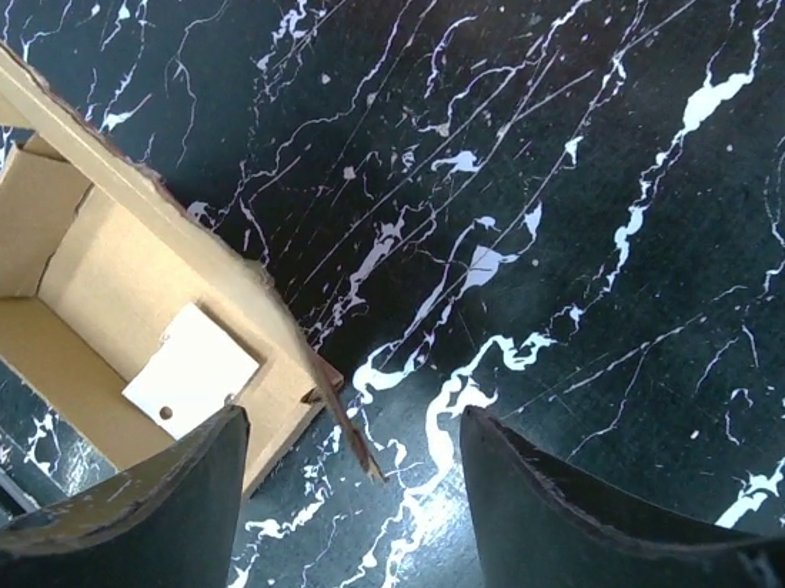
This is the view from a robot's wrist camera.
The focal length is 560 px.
[request] If a grasp were aimed at the exact centre of this view, on which side of the gripper would the small white tag @ x=200, y=367 be, left or right?
[reply] left
[request] Which image half, right or left, should the arm drop a lid in so it is on the other side from the part of the cardboard @ x=82, y=257?
[reply] right
